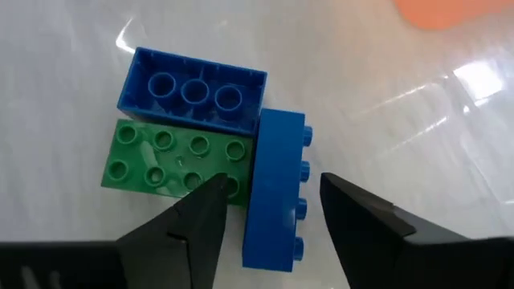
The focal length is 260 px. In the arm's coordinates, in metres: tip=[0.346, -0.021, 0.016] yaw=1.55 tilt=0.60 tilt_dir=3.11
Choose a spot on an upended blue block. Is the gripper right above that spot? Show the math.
Upended blue block: pixel (274, 189)
Going straight down, the gripper lands at: (280, 186)
Offset right in the picture ≈ -0.003 m
Offset up in the picture ≈ -0.002 m
Picture right, in the arm's axes = (cos(yaw), sin(yaw)) = (cos(1.55), sin(1.55)) = (0.021, 1.000)
Picture up, in the arm's axes = (-sin(yaw), cos(yaw)) = (-1.000, 0.021)
Move = offset right · picture right + offset up · picture up = -0.003 · (0.021, 1.000) + (-0.002) · (-1.000, 0.021) = (0.002, -0.003) m
Target = tip + move = (0.346, -0.021) + (0.002, -0.003) = (0.348, -0.024) m
Distance to move = √(0.002² + (-0.003)²) = 0.004 m
Lined up (within 0.02 m)? 0.004 < 0.02, so yes
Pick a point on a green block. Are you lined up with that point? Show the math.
Green block: pixel (168, 160)
Going straight down, the gripper lands at: (280, 186)
Offset right in the picture ≈ -0.051 m
Offset up in the picture ≈ 0.012 m
Picture right, in the arm's axes = (cos(yaw), sin(yaw)) = (cos(1.55), sin(1.55)) = (0.021, 1.000)
Picture up, in the arm's axes = (-sin(yaw), cos(yaw)) = (-1.000, 0.021)
Move = offset right · picture right + offset up · picture up = -0.051 · (0.021, 1.000) + 0.012 · (-1.000, 0.021) = (-0.013, -0.051) m
Target = tip + move = (0.346, -0.021) + (-0.013, -0.051) = (0.333, -0.072) m
Distance to move = √((-0.013)² + (-0.051)²) = 0.053 m
Lined up (within 0.02 m)? 0.053 ≥ 0.02, so no
